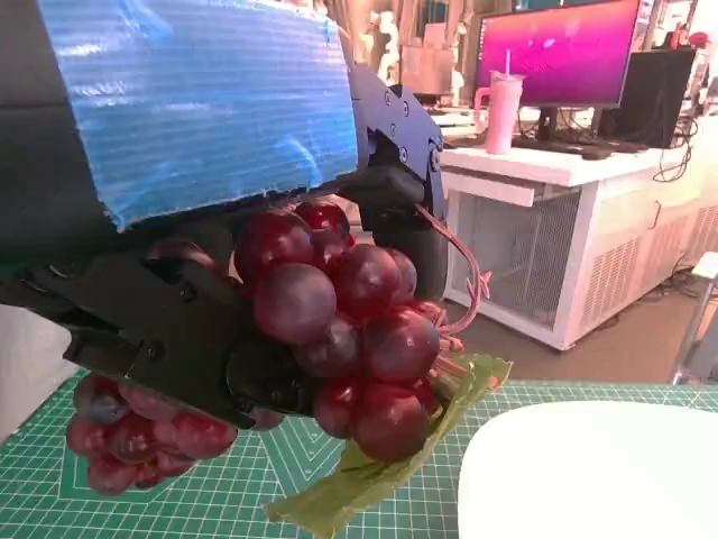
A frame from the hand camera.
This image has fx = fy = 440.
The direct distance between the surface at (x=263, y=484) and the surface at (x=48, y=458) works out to 0.155 meters.
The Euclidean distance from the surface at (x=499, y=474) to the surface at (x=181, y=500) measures 0.198 meters.
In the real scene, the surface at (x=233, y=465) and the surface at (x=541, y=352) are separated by 1.774 meters, point to point.
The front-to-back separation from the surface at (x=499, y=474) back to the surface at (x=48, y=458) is 0.049 meters.
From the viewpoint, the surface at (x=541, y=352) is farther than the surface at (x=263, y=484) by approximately 1.554 meters.
